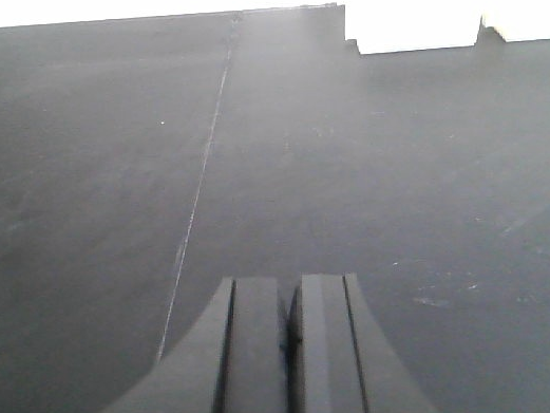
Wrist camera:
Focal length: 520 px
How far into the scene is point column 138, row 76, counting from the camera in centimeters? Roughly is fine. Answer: 58
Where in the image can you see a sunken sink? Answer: no sunken sink visible
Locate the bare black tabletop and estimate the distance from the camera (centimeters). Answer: column 405, row 184, 38 cm
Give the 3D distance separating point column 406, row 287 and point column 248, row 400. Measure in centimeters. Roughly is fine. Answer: 24
